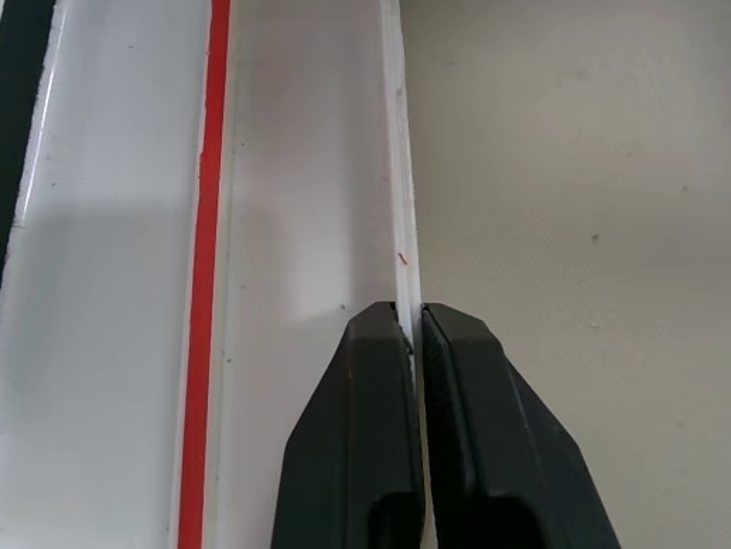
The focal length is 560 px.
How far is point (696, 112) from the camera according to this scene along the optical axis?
0.394ft

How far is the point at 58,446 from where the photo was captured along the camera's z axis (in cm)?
10.5

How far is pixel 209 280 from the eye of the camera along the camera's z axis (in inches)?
4.52

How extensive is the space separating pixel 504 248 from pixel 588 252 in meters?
0.017

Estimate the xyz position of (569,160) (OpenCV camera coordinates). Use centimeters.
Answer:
(4.4, -2.5, 11.9)

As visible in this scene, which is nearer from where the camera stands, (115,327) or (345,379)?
(345,379)

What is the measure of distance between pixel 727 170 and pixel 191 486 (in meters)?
0.124

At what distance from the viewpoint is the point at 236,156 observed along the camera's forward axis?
0.124 m

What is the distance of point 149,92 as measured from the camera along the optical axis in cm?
12.7

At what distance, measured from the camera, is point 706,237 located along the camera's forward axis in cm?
11.1

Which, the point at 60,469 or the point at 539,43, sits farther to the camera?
the point at 539,43

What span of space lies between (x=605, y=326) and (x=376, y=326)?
0.051 meters

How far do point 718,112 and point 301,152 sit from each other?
3.61 inches

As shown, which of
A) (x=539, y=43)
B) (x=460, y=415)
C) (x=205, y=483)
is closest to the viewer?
(x=460, y=415)

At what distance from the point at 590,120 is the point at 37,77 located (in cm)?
12.5

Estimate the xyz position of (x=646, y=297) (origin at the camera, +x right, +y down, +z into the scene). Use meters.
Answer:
(0.055, 0.005, 0.108)

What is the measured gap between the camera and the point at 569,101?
0.124 m

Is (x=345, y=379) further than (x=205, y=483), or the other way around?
(x=205, y=483)

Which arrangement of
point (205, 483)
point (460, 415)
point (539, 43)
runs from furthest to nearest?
point (539, 43)
point (205, 483)
point (460, 415)

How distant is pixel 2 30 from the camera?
0.123m

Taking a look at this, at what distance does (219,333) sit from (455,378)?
0.057 meters

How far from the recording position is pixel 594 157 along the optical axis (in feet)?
0.391

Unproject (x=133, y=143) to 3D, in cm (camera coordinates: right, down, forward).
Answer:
(-5.1, -2.9, 12.3)
